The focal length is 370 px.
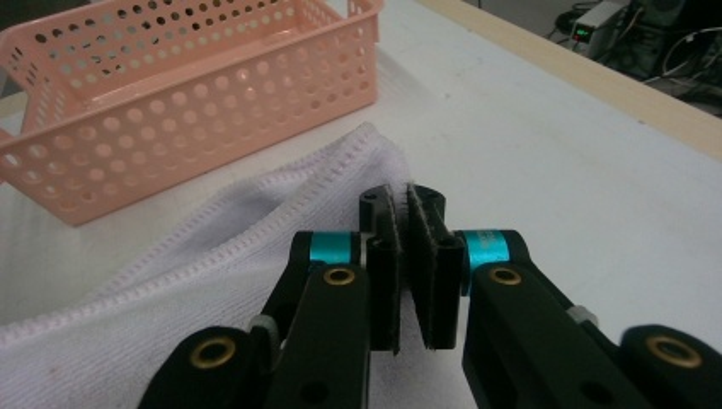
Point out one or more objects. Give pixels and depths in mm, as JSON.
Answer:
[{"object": "pink perforated basket", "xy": [205, 94], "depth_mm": 254}]

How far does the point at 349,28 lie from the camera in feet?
0.885

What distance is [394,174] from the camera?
14.4 cm

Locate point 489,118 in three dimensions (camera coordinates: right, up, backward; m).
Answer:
(0.106, 0.070, -0.302)

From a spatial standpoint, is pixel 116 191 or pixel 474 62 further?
pixel 474 62

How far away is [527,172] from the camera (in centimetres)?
25.9

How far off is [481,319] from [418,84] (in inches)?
12.16

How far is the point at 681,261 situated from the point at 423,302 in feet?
0.660

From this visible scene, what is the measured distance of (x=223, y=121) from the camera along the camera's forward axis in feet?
0.900

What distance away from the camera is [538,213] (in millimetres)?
236

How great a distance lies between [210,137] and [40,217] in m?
0.154

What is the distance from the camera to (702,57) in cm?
118.0

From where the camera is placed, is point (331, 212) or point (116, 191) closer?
point (331, 212)

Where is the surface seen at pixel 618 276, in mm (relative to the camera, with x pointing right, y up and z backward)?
(143, -40, -203)

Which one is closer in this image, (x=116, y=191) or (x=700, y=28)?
(x=116, y=191)

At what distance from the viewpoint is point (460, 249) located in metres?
0.079

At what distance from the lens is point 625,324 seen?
186 mm

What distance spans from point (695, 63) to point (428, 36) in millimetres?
1318
